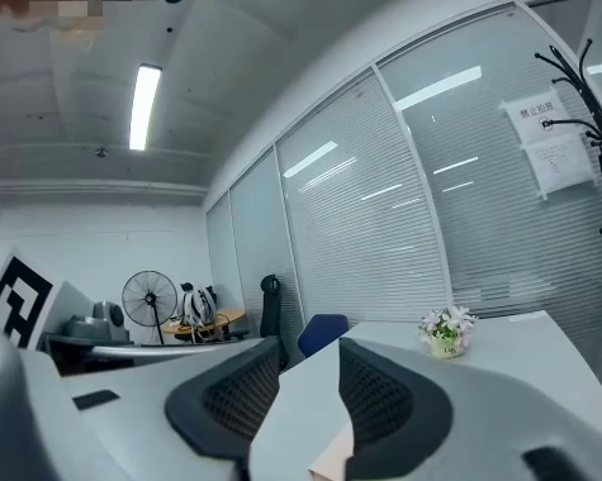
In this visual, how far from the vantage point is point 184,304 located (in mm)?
1590

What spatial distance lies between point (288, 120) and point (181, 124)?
2.269 meters

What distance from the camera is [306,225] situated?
1.456m

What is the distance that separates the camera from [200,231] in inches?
129.04

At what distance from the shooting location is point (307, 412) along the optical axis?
1.389ft

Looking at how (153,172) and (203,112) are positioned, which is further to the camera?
(153,172)

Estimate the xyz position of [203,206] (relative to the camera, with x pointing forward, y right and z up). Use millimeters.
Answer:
(3402, -1859, 643)

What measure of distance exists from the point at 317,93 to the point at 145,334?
3.708m

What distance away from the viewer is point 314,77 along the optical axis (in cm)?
132.9

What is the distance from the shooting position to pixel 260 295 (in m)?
1.969

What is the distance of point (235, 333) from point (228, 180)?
6.398 feet

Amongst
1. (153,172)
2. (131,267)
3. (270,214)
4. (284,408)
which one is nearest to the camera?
(284,408)

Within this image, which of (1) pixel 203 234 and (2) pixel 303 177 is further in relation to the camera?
(1) pixel 203 234

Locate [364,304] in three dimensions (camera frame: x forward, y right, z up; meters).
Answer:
(1.112, 0.393, -0.399)

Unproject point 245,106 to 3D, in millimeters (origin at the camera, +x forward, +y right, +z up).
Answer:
(2212, -754, 1785)

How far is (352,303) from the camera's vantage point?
1.170 metres

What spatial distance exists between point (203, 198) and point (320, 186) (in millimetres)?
2892

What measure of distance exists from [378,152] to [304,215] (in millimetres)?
698

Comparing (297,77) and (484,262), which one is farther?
(297,77)

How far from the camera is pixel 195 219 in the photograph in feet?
10.765

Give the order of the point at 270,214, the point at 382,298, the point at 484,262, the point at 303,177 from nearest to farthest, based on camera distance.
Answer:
the point at 484,262, the point at 382,298, the point at 303,177, the point at 270,214

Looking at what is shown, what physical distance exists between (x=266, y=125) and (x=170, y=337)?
3.142 m

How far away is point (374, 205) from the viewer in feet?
3.457
